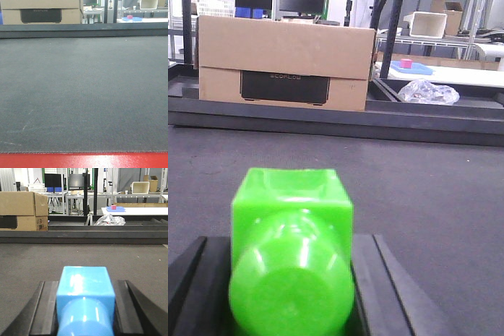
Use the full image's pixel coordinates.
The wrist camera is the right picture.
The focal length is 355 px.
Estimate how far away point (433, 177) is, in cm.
81.9
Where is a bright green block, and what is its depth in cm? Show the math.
Pixel: (292, 238)
Edges: (231, 257), (351, 257)
Apparent size = 351 - 231 = 120 px
True size ≈ 2.9 cm
Distance = focal length × true size / apparent size = 355 × 2.9 / 120 = 8.6 cm
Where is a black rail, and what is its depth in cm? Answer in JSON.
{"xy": [349, 122], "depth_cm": 98.1}
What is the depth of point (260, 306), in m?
0.078
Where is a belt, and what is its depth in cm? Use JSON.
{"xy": [436, 210], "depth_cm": 68.9}
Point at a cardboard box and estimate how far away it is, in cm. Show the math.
Pixel: (284, 64)
Edges: (198, 56), (370, 71)
Apparent size = √((370 - 198)² + (71 - 56)²) = 173 px
True size ≈ 44.8 cm
Distance = focal length × true size / apparent size = 355 × 44.8 / 173 = 91.9 cm
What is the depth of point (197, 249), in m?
0.103
